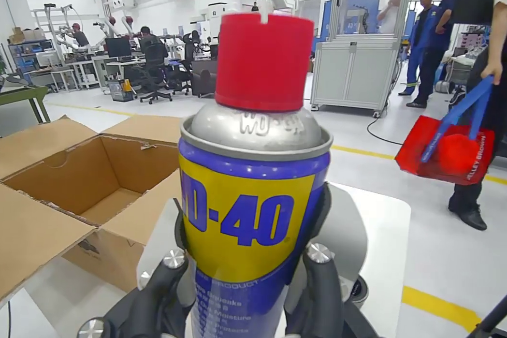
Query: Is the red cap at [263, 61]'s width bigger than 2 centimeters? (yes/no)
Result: Yes
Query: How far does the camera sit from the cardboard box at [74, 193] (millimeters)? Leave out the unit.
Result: 528
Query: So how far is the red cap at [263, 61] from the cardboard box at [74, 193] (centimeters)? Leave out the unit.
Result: 59.2
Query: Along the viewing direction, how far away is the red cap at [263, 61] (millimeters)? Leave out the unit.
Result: 71
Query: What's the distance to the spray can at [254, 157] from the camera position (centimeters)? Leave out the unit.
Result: 7.5
